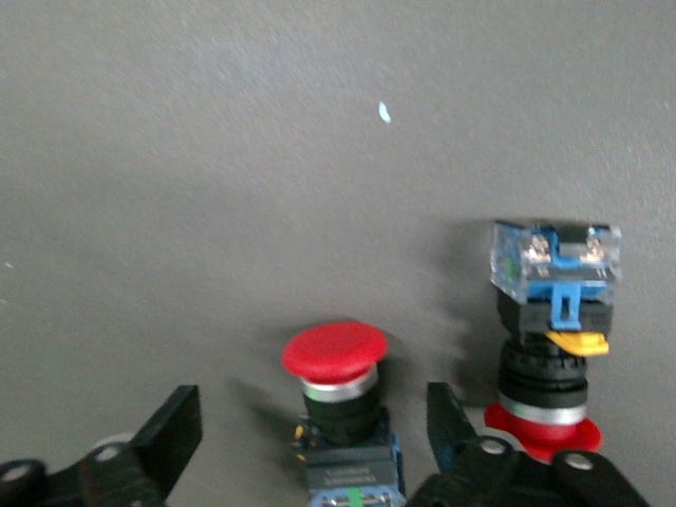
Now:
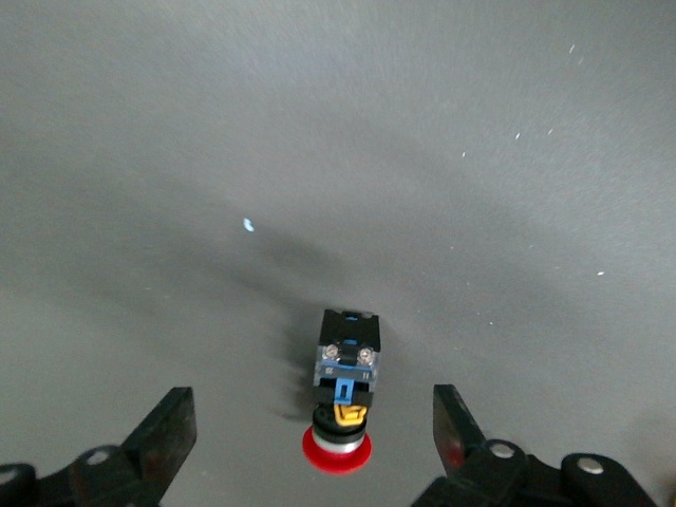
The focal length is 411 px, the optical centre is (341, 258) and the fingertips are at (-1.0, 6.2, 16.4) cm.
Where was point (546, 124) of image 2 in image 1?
out of view
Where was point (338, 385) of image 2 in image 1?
[556, 298]
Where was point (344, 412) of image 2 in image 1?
[574, 339]
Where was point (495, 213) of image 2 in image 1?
out of view
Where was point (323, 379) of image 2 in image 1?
[532, 292]
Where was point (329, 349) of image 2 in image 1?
[535, 239]
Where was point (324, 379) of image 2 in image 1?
[533, 292]
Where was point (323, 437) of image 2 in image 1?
[526, 401]
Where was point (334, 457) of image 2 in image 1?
[547, 435]
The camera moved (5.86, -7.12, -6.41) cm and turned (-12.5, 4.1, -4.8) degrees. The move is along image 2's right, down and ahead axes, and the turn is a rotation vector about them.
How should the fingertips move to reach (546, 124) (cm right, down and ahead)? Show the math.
In image 1: out of view, so can't triangulate
Depth by eye ≈ 18.3 cm
Right of the camera = (x − centre x) × depth ÷ focal length = (546 − 341) × 18.3 ÷ 411 = 9.1 cm
Down from the camera = (y − centre y) × depth ÷ focal length = (124 − 258) × 18.3 ÷ 411 = -6.0 cm
From the fingertips = (right, down, depth) − fingertips = (9.1, -6.0, 18.3) − (-1.0, 6.2, 16.4) = (10.1, -12.2, 1.9) cm
Between the fingers? no
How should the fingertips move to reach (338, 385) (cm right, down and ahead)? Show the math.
In image 1: (556, 298)
Lens distortion: small
Corrected for the turn = (556, 298) rotated by (12.5, -4.1, 4.8) degrees = (519, 224)
Parallax in x = 519 − 338 = 181 px
Pixels from centre = 519 − 341 = 178 px
Depth = (focal length × move right − pixels from centre × move ahead) ÷ parallax = (411 × 5.86 − 178 × (-6.41)) ÷ 181 = (2408.46 − (-1140.98)) ÷ 181 = 3549.44 ÷ 181 = 19.6 cm
Right of the camera = (x − centre x) × depth ÷ focal length = (338 − 341) × 19.6 ÷ 411 = -0.1 cm
Down from the camera = (y − centre y) × depth ÷ focal length = (385 − 258) × 19.6 ÷ 411 = 6.1 cm
From the fingertips = (right, down, depth) − fingertips = (-0.1, 6.1, 19.6) − (-1.0, 6.2, 16.4) = (0.9, -0.1, 3.2) cm
Between the fingers? no
